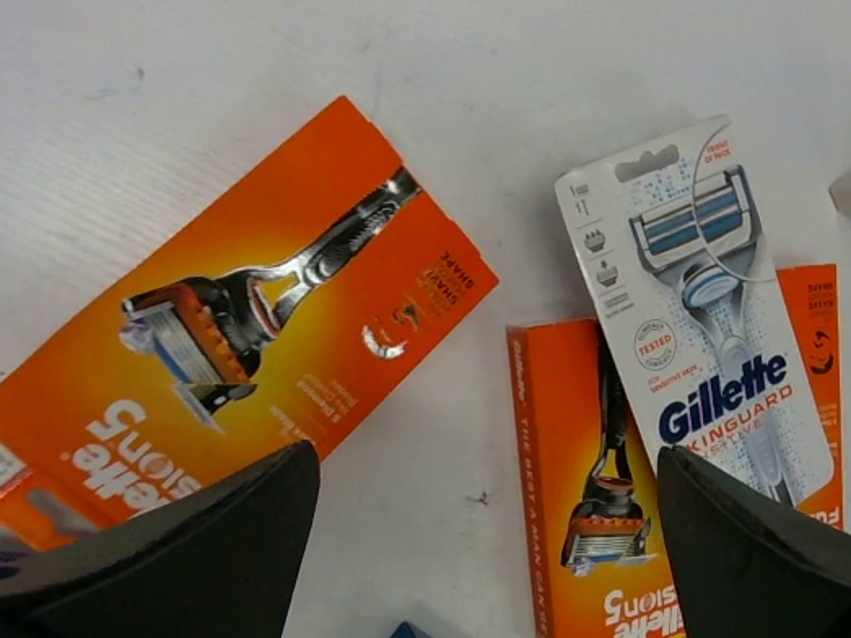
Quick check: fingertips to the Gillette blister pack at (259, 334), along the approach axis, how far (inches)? 3.4 inches
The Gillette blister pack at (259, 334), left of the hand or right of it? left
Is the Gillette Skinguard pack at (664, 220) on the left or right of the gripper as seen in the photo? right
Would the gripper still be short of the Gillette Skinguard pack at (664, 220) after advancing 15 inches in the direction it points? no
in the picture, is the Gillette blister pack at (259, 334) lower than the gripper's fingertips no
